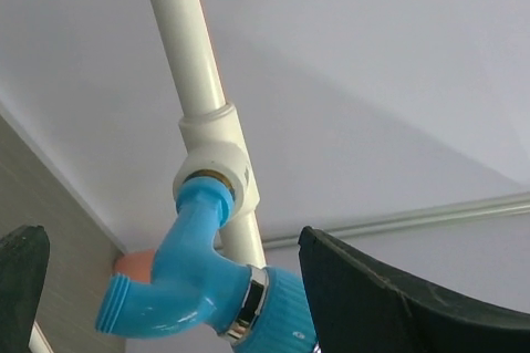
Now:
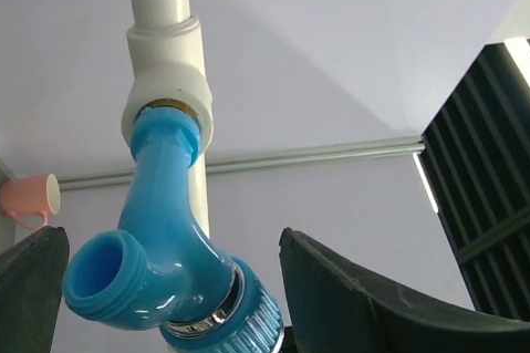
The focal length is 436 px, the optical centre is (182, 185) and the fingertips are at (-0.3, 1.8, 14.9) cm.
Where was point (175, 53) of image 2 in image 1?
[215, 134]
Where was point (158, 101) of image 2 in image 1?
[197, 172]
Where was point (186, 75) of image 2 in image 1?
[221, 150]
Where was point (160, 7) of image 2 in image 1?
[199, 99]
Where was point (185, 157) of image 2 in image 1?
[209, 212]
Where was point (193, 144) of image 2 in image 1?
[221, 203]
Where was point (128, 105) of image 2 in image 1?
[176, 178]
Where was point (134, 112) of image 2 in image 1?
[180, 182]
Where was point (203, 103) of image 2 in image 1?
[233, 170]
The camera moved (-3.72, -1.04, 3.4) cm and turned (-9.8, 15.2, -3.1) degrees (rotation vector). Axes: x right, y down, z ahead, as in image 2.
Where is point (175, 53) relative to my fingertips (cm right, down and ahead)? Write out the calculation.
Same point in image 1: (215, 134)
Lens distortion: small
Without the rotation = (215, 134) rotated by (9.8, -15.2, 3.1) degrees = (102, 53)
Parallax in x = 102 - 175 = -73 px
Pixels from centre = 102 - 182 = -80 px
Depth = (focal length * move right - pixels from centre * move ahead) / parallax = (436 * (-3.72) - (-80) * 3.4) / (-73) = (-1621.92 - (-272)) / (-73) = -1349.92 / (-73) = 18.5 cm
Right of the camera = (x - centre x) * depth / focal length = (175 - 182) * 18.5 / 436 = -0.3 cm
Down from the camera = (y - centre y) * depth / focal length = (53 - 185) * 18.5 / 436 = -5.6 cm
Offset = (right, down, depth) - fingertips = (-0.3, -5.6, 18.5) - (-0.3, 1.8, 14.9) = (0.0, -7.4, 3.6) cm
Is that point where the fingertips would close? no
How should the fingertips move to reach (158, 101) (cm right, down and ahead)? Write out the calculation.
Same point in image 1: (197, 172)
Lens distortion: small
Without the rotation = (197, 172) rotated by (9.8, -15.2, 3.1) degrees = (81, 92)
Parallax in x = 81 - 158 = -77 px
Pixels from centre = 81 - 182 = -101 px
Depth = (focal length * move right - pixels from centre * move ahead) / parallax = (436 * (-3.72) - (-101) * 3.4) / (-77) = (-1621.92 - (-343.4)) / (-77) = -1278.52 / (-77) = 16.6 cm
Right of the camera = (x - centre x) * depth / focal length = (158 - 182) * 16.6 / 436 = -0.9 cm
Down from the camera = (y - centre y) * depth / focal length = (101 - 185) * 16.6 / 436 = -3.2 cm
Offset = (right, down, depth) - fingertips = (-0.9, -3.2, 16.6) - (-0.3, 1.8, 14.9) = (-0.6, -5.0, 1.7) cm
Is that point where the fingertips would close? no
